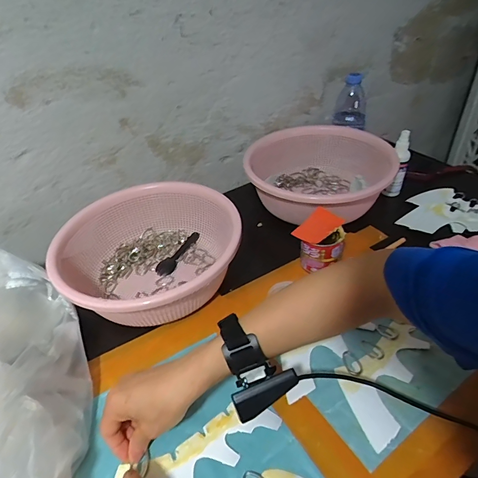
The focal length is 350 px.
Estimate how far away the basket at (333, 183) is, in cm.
68.0
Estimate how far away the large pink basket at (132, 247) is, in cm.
55.4
